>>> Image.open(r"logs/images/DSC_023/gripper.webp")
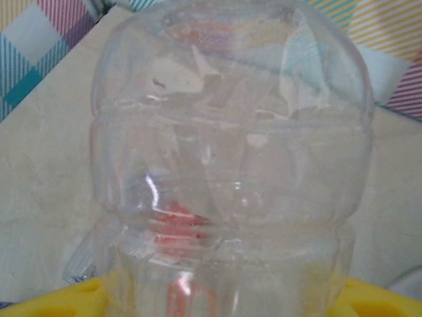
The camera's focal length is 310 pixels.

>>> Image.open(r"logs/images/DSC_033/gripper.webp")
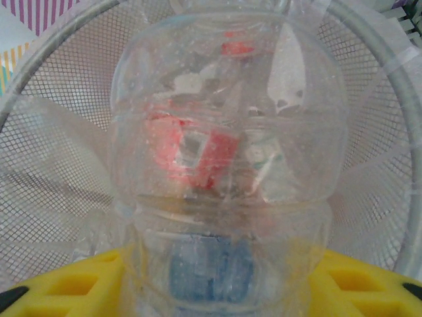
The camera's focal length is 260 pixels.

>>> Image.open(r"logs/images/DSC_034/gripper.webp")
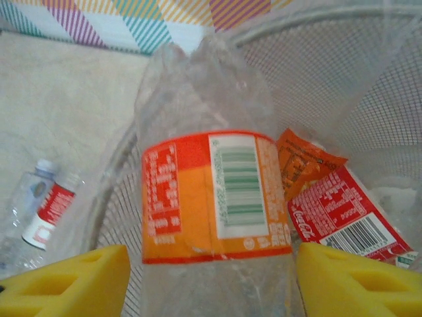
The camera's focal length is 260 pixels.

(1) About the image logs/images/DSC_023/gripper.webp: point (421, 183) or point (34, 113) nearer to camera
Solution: point (421, 183)
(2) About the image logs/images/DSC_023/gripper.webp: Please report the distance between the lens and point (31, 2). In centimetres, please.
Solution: 57.1 cm from the camera.
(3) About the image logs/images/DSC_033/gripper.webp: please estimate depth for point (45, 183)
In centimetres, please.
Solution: 20.4 cm from the camera.
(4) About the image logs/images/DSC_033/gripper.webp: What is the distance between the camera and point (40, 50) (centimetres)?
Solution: It's about 18.8 cm away.
